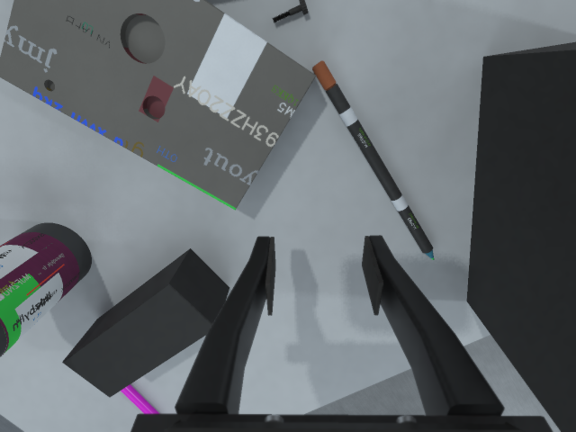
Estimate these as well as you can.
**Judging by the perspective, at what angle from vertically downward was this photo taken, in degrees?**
23

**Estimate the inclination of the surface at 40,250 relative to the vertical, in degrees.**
0

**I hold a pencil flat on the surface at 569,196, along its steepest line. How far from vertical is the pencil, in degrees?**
0

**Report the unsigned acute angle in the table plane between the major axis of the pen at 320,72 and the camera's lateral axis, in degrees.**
56

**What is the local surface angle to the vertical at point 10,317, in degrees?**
0

